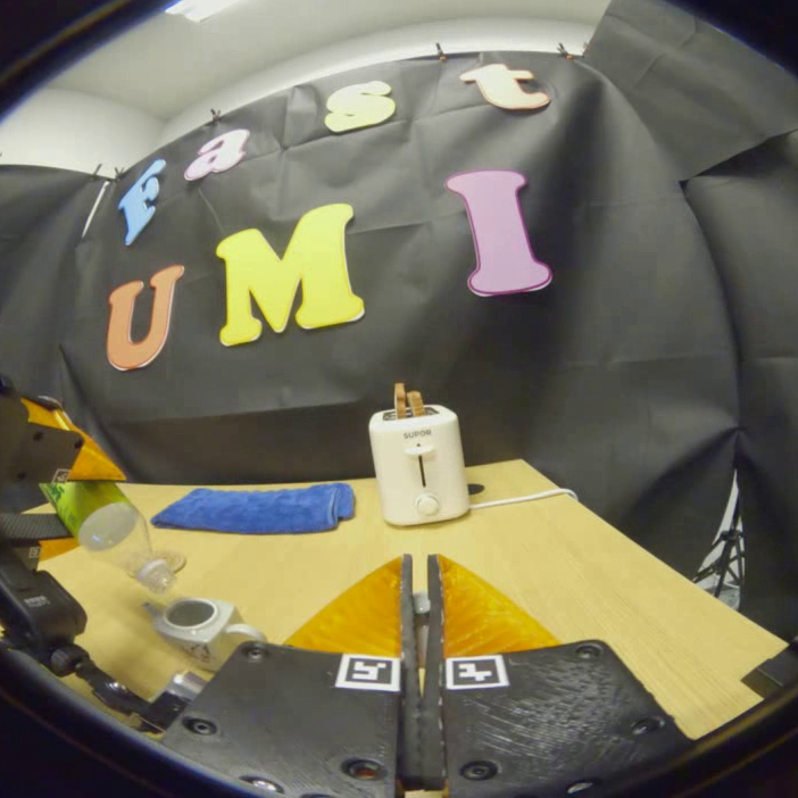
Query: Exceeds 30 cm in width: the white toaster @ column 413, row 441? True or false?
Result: false
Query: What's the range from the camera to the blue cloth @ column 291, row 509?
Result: 532 mm
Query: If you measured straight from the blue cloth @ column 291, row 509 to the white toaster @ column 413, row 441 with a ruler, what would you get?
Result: 250 mm
